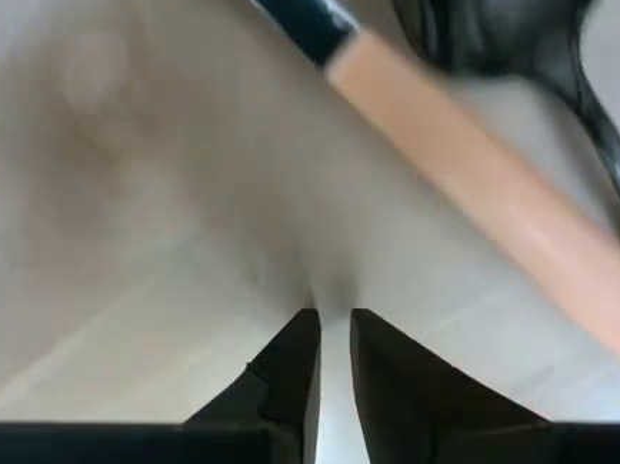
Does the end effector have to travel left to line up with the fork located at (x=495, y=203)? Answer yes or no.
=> No.
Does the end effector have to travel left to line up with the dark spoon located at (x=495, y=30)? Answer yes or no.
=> No.
